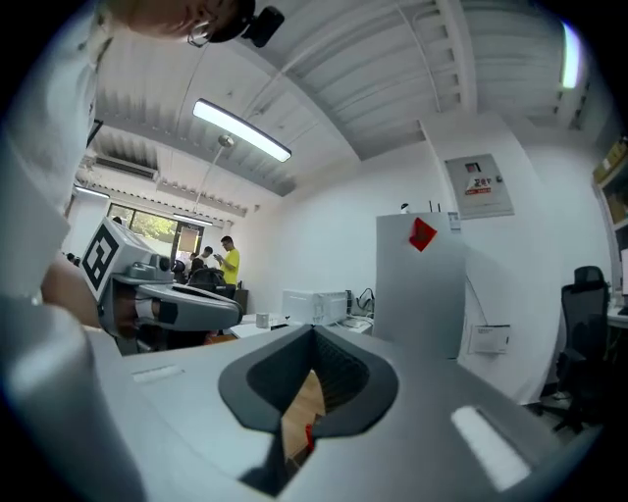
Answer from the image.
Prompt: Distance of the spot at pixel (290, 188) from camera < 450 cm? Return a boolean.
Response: True

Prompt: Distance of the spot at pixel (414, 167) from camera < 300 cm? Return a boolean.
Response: True

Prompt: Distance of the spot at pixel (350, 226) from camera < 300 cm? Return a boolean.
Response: True

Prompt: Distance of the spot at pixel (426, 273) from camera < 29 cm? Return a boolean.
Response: False

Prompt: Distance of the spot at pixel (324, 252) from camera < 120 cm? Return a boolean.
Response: False

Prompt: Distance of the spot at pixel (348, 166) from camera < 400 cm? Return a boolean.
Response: True

